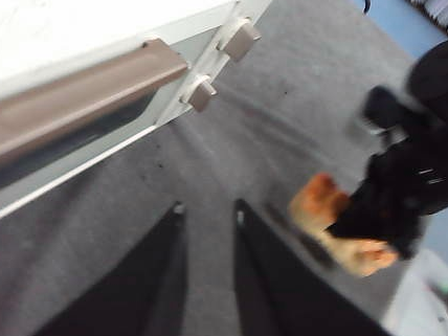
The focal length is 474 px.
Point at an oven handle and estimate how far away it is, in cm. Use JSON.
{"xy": [62, 106], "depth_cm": 22.2}
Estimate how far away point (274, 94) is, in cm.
63.8
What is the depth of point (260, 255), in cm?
8.8
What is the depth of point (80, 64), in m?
0.241
